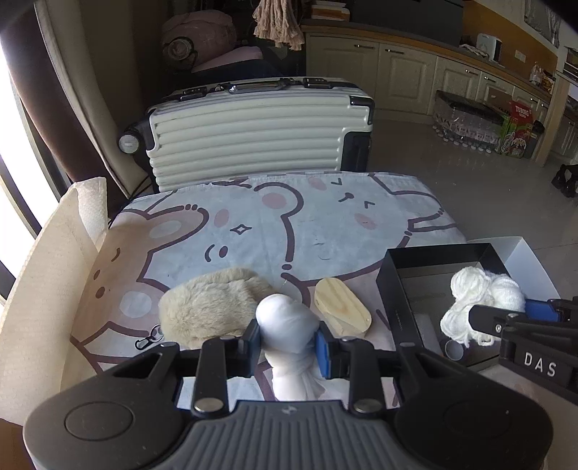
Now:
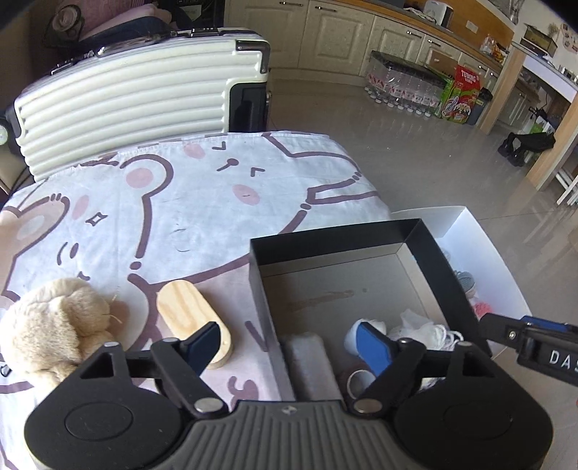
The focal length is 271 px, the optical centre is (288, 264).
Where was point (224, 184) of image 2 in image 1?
[347, 212]
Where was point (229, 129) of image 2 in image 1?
[341, 168]
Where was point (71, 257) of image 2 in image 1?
[221, 256]
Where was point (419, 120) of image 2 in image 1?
[481, 157]
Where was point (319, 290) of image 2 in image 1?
[423, 291]
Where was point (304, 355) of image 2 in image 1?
[422, 327]
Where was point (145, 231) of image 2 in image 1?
[289, 242]
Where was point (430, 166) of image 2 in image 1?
[492, 202]
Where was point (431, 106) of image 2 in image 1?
[491, 142]
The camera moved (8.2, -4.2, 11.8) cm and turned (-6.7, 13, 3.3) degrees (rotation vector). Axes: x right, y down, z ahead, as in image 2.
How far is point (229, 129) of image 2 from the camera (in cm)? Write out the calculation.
In image 1: (341, 168)
Lens distortion: too large to triangulate
Depth: about 44.1 cm
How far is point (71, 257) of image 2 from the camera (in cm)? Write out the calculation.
In image 1: (221, 256)
Lens distortion: too large to triangulate
Depth: about 27.0 cm
